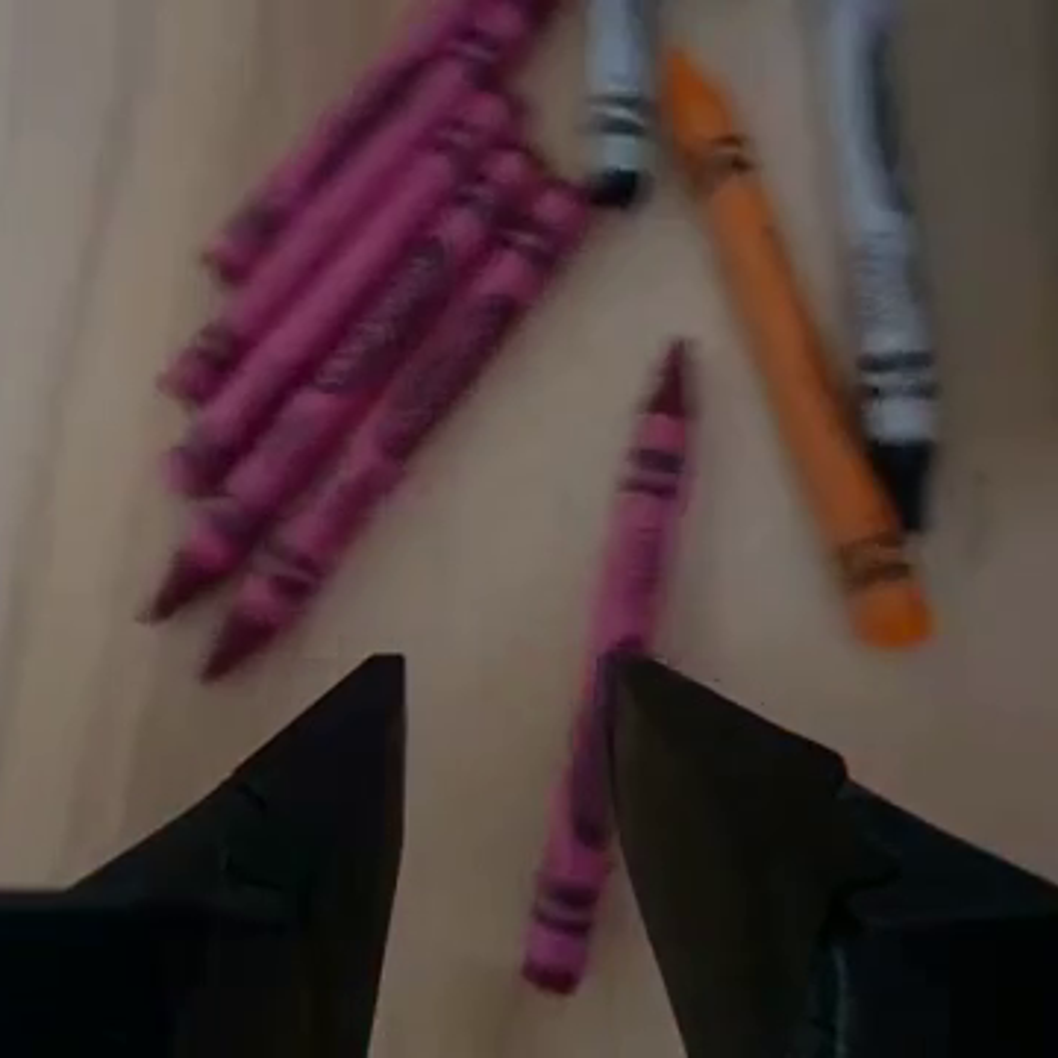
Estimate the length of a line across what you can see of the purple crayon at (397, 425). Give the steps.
Actual size ≈ 9.1 cm
Opposite edges: (209, 677), (576, 189)
Apparent size = sqrt((576 - 209)^2 + (677 - 189)^2) = 611 px
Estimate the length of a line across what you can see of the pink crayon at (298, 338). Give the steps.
Actual size ≈ 7.8 cm
Opposite edges: (174, 488), (501, 95)
Apparent size = sqrt((501 - 174)^2 + (488 - 95)^2) = 511 px
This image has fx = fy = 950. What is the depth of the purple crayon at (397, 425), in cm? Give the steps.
Distance from the camera = focal length * actual size / apparent size = 950 * 9.1 / 611 = 14.1 cm
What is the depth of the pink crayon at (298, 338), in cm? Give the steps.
Distance from the camera = focal length * actual size / apparent size = 950 * 7.8 / 511 = 14.5 cm
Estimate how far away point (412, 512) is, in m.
0.144
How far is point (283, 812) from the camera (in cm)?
6.7
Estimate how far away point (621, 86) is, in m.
0.140
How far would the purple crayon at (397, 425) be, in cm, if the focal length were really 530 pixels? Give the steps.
Distance from the camera = focal length * actual size / apparent size = 530 * 9.1 / 611 = 7.9 cm
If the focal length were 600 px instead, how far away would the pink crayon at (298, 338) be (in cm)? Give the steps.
Distance from the camera = focal length * actual size / apparent size = 600 * 7.8 / 511 = 9.2 cm
